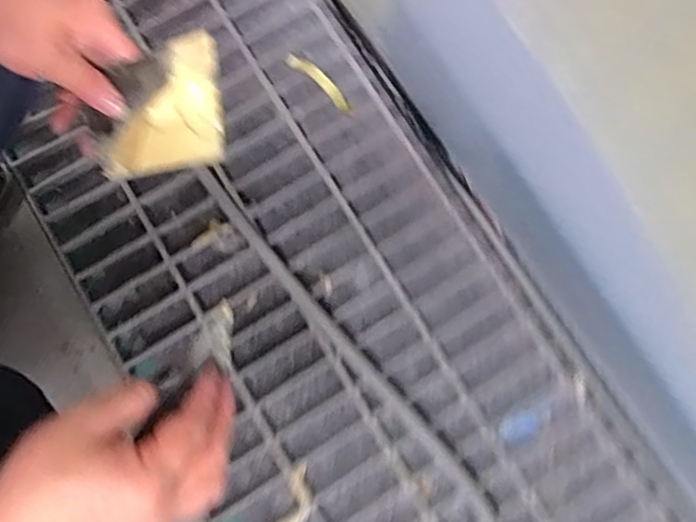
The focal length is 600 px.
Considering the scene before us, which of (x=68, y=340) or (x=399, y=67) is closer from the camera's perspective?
(x=399, y=67)

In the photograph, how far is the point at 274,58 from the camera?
30.10 inches

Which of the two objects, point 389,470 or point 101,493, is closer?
point 101,493

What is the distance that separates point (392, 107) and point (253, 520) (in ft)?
1.676

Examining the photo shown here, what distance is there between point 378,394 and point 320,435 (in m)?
0.082

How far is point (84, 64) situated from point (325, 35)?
0.469 meters

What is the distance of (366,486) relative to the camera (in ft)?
2.312

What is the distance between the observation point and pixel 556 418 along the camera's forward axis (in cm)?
74.3

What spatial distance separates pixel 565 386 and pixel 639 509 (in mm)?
148

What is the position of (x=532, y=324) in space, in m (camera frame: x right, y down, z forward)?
(0.212, 0.072, 0.755)

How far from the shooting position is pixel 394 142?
2.520 ft

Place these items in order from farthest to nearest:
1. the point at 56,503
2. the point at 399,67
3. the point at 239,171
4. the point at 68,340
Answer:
1. the point at 239,171
2. the point at 68,340
3. the point at 399,67
4. the point at 56,503

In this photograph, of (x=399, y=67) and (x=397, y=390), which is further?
(x=397, y=390)

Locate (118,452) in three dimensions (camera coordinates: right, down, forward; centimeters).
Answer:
(-11.2, 9.3, 28.9)

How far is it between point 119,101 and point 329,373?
43.2 cm

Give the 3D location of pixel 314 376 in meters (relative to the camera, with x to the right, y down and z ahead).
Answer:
(-0.041, 0.132, 0.711)

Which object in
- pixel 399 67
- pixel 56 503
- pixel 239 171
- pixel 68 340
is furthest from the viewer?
pixel 239 171

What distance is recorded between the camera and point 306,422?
2.316 ft

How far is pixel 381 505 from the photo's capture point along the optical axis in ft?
2.308

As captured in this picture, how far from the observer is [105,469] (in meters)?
0.283

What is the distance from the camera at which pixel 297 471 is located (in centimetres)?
69.3

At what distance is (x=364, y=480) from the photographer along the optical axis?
70.6 centimetres

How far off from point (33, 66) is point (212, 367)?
8.30 inches
